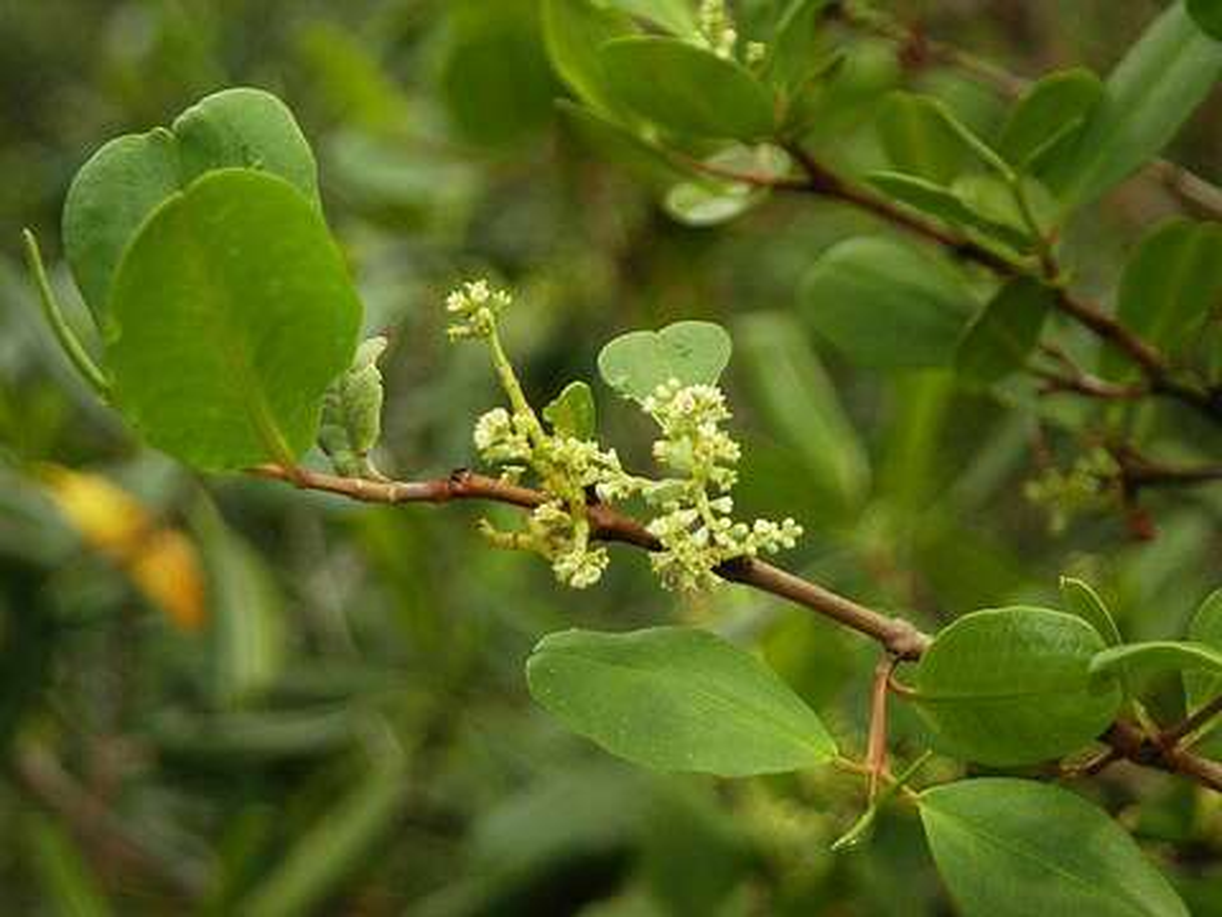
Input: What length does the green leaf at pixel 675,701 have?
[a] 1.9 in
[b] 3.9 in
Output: a
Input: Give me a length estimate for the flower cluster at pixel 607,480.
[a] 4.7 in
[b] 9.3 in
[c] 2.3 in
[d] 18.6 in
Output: c
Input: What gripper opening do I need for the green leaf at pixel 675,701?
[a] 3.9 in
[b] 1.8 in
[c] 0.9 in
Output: c
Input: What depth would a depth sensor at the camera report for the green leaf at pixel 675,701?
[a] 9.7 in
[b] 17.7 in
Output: b
